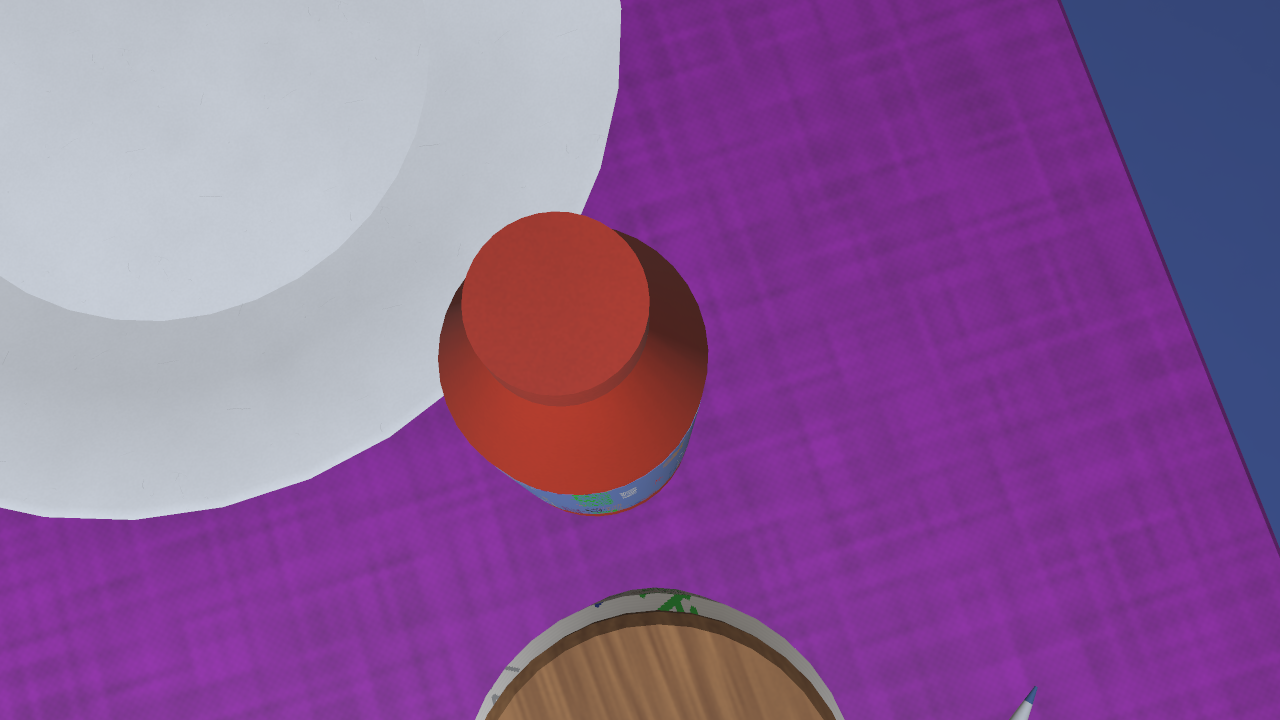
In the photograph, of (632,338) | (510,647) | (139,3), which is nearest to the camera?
(632,338)

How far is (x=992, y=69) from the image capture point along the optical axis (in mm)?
374

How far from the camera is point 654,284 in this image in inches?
9.17

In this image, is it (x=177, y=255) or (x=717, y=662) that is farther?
(x=177, y=255)

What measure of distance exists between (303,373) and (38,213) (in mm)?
94

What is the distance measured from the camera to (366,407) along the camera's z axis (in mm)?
339

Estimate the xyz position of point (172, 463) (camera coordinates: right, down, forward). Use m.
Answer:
(-0.124, 0.028, 0.338)

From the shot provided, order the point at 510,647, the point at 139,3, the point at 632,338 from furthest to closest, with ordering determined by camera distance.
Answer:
the point at 139,3
the point at 510,647
the point at 632,338

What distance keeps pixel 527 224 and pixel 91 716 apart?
0.741 ft

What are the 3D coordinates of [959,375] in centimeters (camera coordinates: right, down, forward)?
(9.0, 0.4, 35.9)

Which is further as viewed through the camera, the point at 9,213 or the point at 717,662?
the point at 9,213

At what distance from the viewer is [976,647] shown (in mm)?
346

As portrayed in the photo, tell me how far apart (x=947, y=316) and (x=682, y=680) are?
0.608ft

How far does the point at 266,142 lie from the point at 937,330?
0.658 ft

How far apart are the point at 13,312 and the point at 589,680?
0.235 meters

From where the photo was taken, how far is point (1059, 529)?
35.2 cm

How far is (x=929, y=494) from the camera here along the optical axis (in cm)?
35.3

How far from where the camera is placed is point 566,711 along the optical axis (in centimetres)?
20.7

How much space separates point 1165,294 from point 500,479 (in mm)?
196

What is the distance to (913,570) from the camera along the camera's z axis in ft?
1.148

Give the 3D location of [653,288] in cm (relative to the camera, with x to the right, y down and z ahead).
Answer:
(0.2, -1.3, 23.1)

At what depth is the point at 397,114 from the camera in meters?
0.369

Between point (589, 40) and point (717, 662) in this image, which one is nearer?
point (717, 662)
